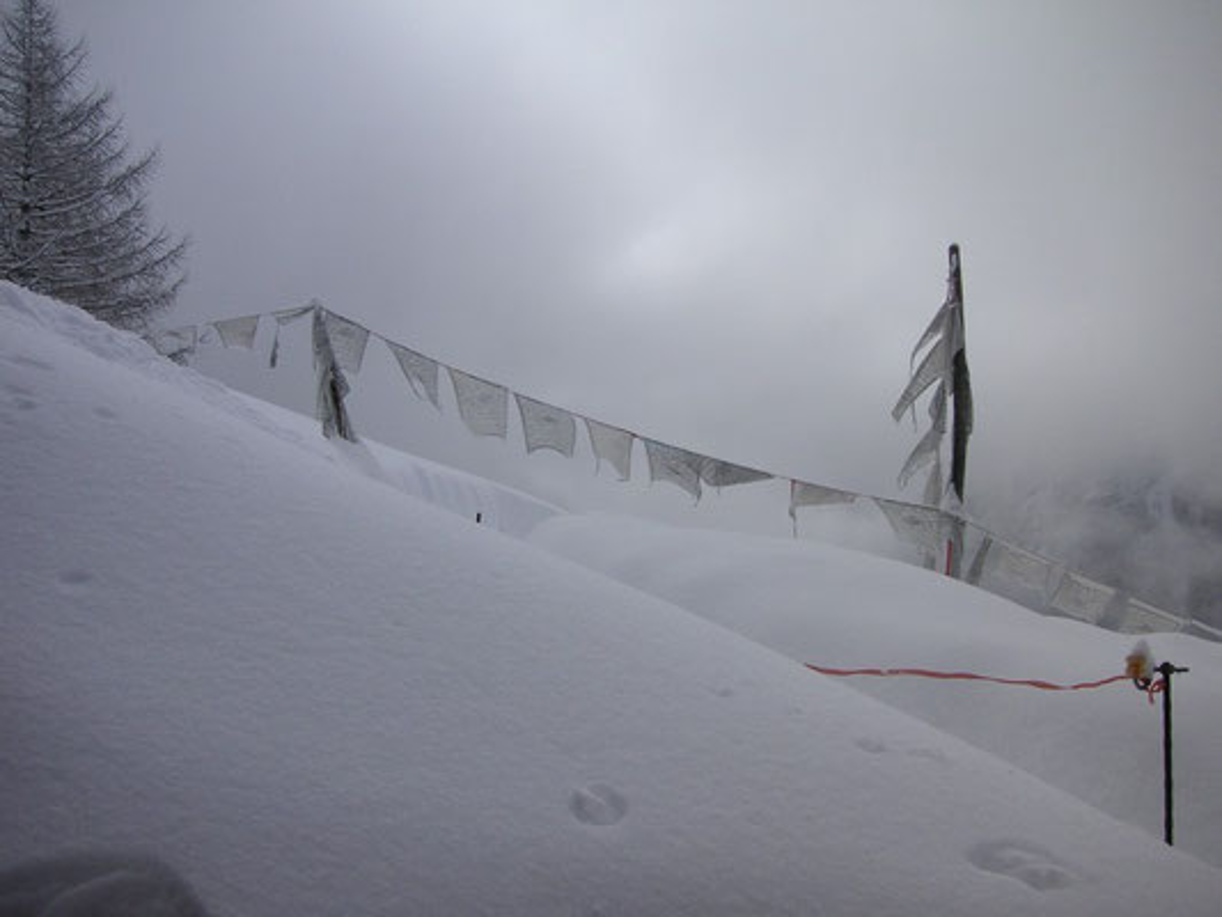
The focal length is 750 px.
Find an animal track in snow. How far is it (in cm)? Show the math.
Location: (1021, 865)
Endpoints: (970, 849), (1076, 879)
Size in the image = √((1076 - 970)² + (879 - 849)²) = 110 px
Real size ≈ 23.6 cm
Distance = focal length × real size / size in the image = 750 × 23.6 / 110 = 160.9 cm
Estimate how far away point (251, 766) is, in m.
1.44
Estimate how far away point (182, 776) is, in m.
1.41
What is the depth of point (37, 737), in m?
1.39
